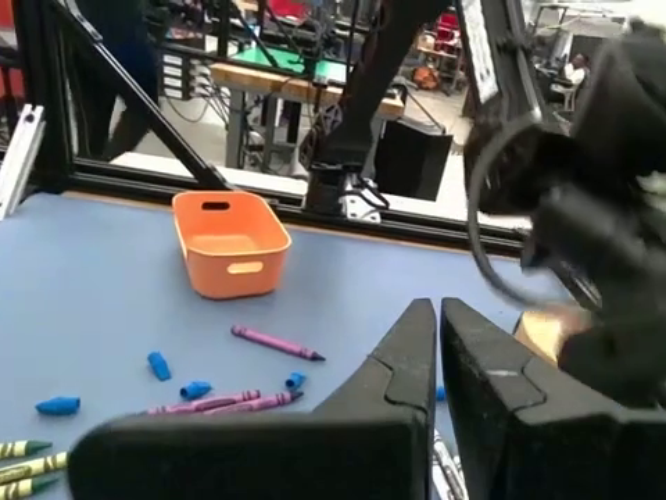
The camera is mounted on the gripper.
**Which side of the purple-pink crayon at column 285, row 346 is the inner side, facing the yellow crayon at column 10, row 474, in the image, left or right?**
left

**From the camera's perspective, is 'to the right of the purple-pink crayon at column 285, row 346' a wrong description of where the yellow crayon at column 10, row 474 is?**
yes

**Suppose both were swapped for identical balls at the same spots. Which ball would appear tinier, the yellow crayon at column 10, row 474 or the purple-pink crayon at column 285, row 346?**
the purple-pink crayon

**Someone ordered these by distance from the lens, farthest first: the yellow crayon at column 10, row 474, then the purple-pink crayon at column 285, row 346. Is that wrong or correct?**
wrong

